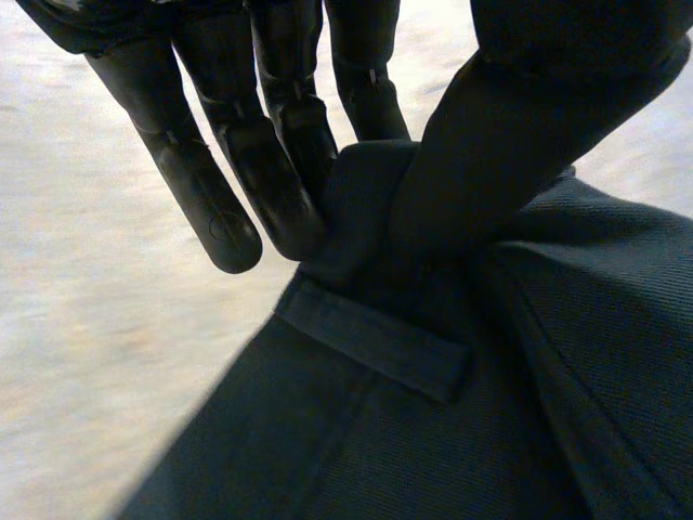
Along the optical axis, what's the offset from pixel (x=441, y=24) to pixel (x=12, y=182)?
Approximately -0.227 m.
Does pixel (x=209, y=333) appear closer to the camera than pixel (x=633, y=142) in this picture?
Yes
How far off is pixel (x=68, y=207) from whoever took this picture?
The camera is 0.514 m from pixel (x=68, y=207).
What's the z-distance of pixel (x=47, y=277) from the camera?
Estimated at 0.493 m.
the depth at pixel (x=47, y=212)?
The camera is 0.507 m from pixel (x=47, y=212).
